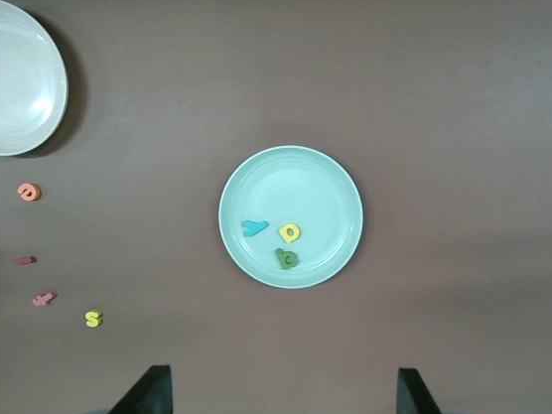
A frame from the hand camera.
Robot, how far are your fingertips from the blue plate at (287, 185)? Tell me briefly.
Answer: The blue plate at (287, 185) lies roughly 39.9 cm from the fingertips.
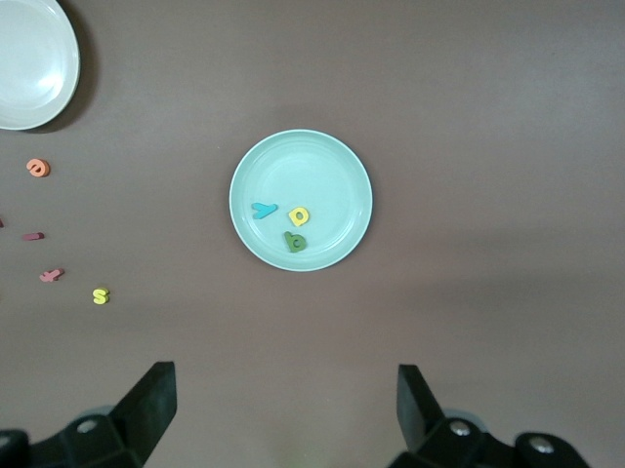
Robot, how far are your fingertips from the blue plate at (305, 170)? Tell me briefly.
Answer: The blue plate at (305, 170) lies roughly 40.0 cm from the fingertips.
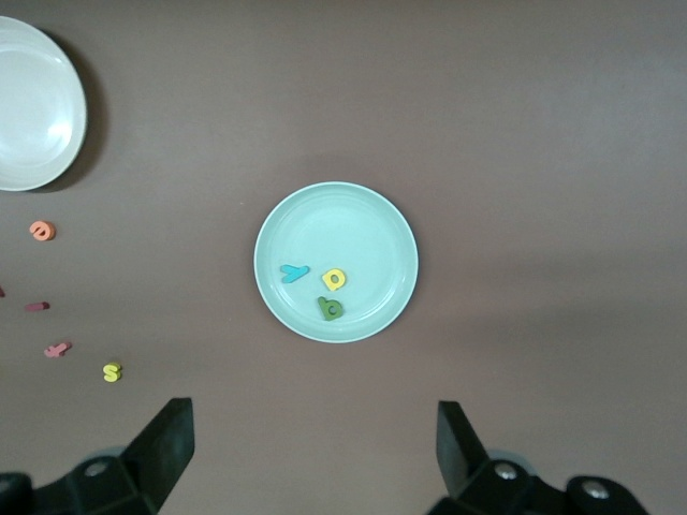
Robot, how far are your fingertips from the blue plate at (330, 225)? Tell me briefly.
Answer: The blue plate at (330, 225) lies roughly 36.5 cm from the fingertips.
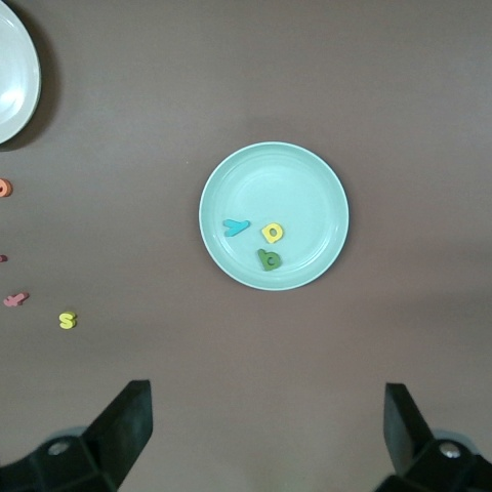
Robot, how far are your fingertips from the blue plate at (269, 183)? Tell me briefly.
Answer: The blue plate at (269, 183) lies roughly 40.1 cm from the fingertips.
